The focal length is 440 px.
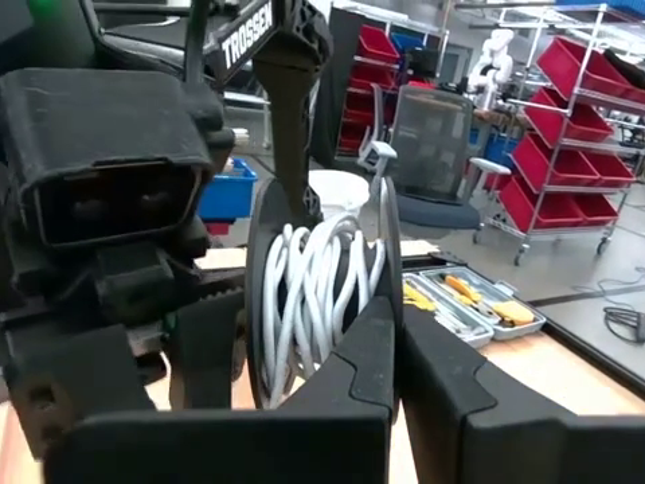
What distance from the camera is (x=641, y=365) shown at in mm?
2103

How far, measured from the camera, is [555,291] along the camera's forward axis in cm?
277.6

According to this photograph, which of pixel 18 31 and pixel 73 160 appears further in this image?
pixel 18 31

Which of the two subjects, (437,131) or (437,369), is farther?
(437,131)

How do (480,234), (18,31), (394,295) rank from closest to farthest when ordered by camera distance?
(394,295), (18,31), (480,234)

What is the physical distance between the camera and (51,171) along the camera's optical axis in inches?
4.43

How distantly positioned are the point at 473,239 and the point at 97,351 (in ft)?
11.702

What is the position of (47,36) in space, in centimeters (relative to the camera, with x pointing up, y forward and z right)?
(7.2, 16.0, -9.6)

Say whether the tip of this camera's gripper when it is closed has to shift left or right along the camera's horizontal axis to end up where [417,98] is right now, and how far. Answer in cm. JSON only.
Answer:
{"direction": "right", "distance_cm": 57.5}

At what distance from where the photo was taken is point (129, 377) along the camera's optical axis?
12.7cm

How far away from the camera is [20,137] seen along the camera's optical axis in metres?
0.116

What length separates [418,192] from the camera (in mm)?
2490

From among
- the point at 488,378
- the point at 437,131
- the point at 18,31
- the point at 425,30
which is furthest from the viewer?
the point at 425,30

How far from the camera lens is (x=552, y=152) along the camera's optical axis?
114.49 inches

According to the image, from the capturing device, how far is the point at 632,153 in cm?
341.3

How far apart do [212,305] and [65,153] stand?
2.41 inches

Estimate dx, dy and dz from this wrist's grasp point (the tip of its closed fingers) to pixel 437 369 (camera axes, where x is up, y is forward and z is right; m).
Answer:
(-0.001, -0.040, 0.000)

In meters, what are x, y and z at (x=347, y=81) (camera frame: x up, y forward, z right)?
(1.700, 4.600, 0.274)

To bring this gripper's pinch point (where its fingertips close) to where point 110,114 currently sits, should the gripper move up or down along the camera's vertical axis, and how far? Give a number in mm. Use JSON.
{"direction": "up", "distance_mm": 54}

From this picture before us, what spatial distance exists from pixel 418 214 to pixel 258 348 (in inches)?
84.20

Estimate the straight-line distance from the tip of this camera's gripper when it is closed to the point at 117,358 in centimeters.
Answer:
8.1

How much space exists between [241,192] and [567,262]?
2687 mm

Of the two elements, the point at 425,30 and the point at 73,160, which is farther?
the point at 425,30

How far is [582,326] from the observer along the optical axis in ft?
7.827

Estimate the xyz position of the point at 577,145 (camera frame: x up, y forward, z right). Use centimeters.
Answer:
(68.3, 295.0, 181.1)

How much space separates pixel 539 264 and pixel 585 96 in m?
1.228
